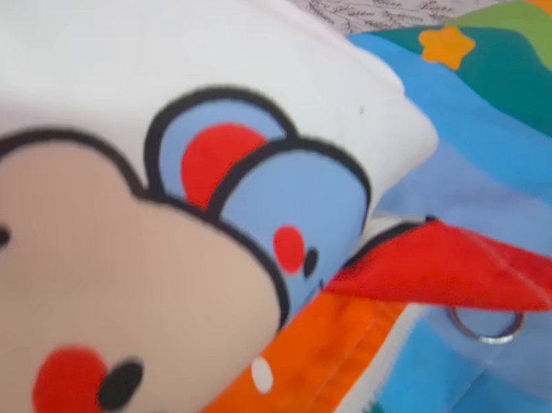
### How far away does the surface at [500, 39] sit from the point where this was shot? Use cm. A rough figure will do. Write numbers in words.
twenty-five centimetres

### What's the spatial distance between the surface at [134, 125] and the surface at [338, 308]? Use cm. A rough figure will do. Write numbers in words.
nine centimetres

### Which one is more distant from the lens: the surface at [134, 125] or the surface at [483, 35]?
the surface at [483, 35]

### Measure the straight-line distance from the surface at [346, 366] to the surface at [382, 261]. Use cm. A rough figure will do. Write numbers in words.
three centimetres

